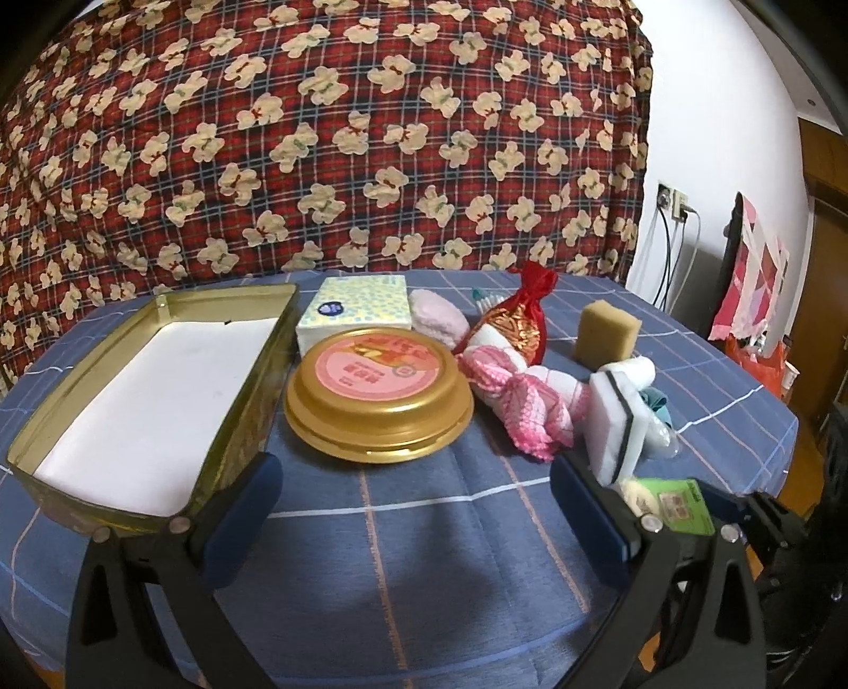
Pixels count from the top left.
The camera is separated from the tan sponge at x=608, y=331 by 275 mm.
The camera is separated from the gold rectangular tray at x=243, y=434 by 156 mm.
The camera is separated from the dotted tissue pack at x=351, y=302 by 272 mm.
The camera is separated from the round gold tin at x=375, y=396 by 166 mm.
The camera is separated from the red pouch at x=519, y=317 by 250 mm.
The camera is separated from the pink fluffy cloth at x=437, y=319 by 279 mm.
